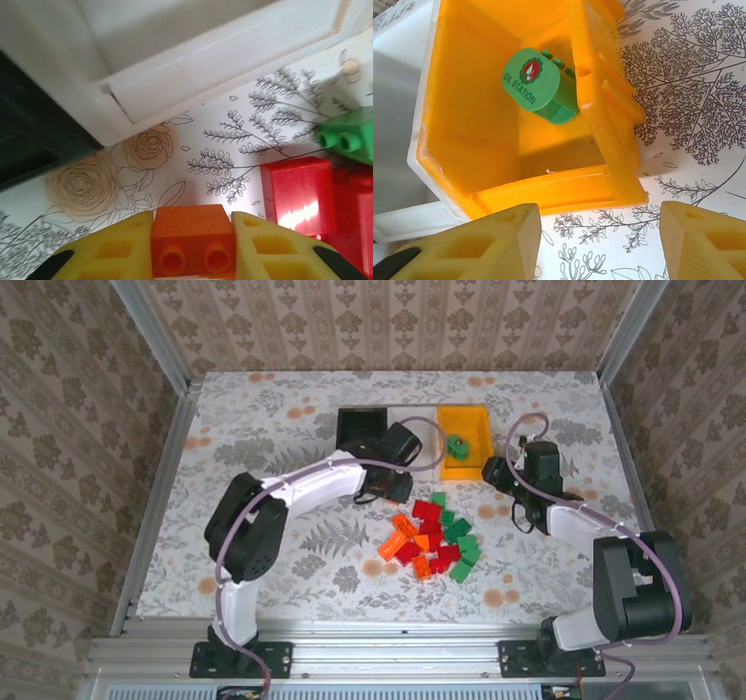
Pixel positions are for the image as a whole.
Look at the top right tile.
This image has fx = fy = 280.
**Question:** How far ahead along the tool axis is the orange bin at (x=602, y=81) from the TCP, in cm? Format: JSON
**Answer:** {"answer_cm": 5.1}

